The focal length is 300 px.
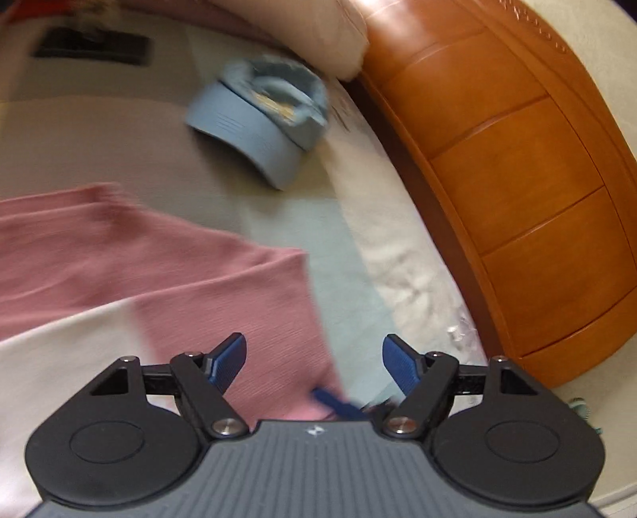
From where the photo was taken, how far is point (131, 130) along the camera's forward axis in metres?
0.21

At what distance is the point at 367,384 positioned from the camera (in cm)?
28.4

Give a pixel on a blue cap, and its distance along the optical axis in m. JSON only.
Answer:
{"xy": [259, 120], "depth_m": 0.285}

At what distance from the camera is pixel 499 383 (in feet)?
0.25

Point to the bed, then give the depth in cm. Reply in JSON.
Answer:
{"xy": [350, 255], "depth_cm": 36.5}

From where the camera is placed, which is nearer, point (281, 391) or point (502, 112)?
point (281, 391)

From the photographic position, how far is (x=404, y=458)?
4.9cm

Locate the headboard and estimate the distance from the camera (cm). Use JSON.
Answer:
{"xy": [518, 159], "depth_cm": 51.3}

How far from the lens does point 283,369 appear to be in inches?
8.20

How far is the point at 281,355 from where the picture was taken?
214 mm

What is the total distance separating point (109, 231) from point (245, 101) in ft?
0.69

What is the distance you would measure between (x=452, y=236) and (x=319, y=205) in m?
0.38

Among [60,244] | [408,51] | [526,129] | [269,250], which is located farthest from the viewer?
[408,51]

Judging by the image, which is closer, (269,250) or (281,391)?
(281,391)

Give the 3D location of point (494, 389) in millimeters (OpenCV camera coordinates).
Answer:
(54, 36, 72)

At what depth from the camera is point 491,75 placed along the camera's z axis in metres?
0.52

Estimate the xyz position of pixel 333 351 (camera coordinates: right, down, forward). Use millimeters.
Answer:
(17, 78, 274)

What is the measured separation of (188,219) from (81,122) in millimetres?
141

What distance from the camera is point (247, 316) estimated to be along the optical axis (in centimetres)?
21.1

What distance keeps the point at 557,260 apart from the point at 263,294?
2.028ft
